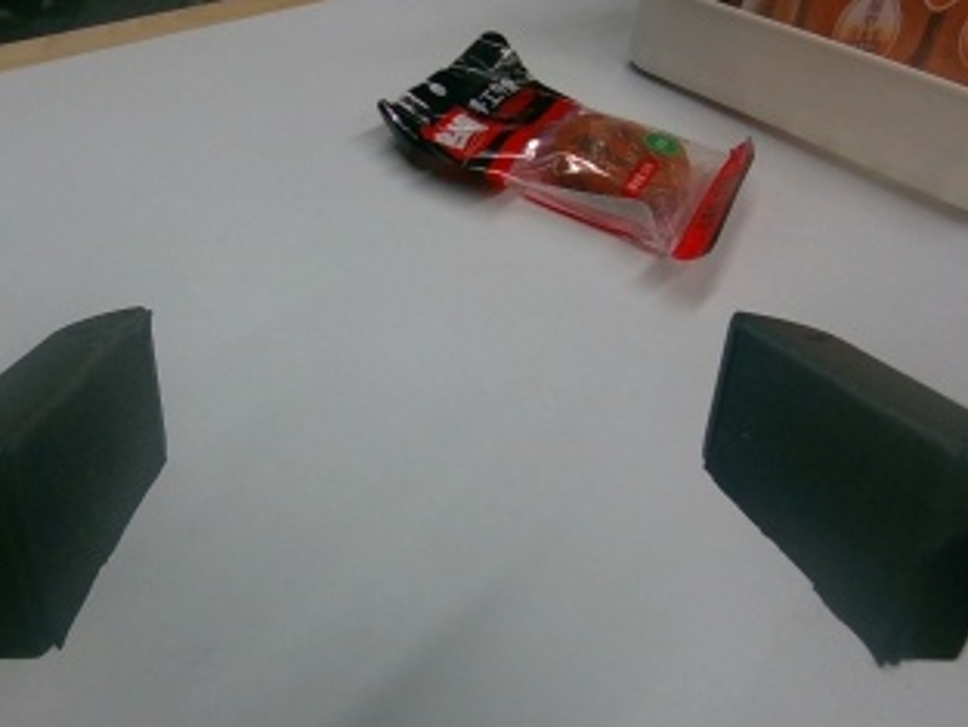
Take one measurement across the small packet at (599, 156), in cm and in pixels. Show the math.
Actual size: about 15.1 cm
Endpoints: (424, 83), (729, 211)
Size in the image = sqrt((729 - 424)^2 + (211 - 83)^2) = 331 px
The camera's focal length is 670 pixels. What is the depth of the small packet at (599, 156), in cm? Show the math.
Depth = focal length * actual size / size in the image = 670 * 15.1 / 331 = 30.6 cm
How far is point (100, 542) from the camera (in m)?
0.077
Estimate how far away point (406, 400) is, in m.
0.207
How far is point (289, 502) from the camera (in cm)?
17.9
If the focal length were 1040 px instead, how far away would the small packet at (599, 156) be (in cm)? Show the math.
Depth = focal length * actual size / size in the image = 1040 * 15.1 / 331 = 47.4 cm
